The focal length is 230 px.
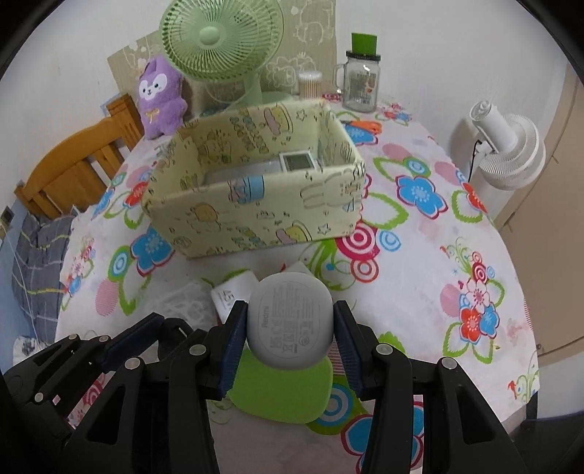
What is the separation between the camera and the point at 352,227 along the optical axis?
22.3 cm

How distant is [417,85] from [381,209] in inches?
20.67

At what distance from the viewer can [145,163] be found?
385 mm

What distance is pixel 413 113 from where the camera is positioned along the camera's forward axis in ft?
1.711

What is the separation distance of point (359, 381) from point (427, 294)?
0.577 ft

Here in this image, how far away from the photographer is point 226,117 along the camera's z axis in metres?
0.240

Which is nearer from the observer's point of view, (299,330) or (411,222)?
(299,330)

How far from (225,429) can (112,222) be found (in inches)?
14.20

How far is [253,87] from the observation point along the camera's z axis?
374mm

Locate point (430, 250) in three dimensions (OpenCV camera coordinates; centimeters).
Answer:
(16.2, 0.1, 22.3)

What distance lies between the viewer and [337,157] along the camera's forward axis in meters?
0.206

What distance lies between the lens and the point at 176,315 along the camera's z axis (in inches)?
7.43

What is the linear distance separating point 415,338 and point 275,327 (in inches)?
6.03

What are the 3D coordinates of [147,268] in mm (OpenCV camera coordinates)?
(-180, 24, 243)

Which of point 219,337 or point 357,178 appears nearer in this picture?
point 219,337

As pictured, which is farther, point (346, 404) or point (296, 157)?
point (296, 157)

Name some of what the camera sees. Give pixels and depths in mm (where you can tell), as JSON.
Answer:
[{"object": "white fan", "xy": [507, 151]}, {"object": "floral tablecloth", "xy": [420, 255], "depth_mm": 221}, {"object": "grey-white Redmi earbud case", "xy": [290, 321], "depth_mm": 104}, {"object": "glass jar", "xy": [360, 78]}]

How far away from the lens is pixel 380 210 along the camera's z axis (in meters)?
0.258
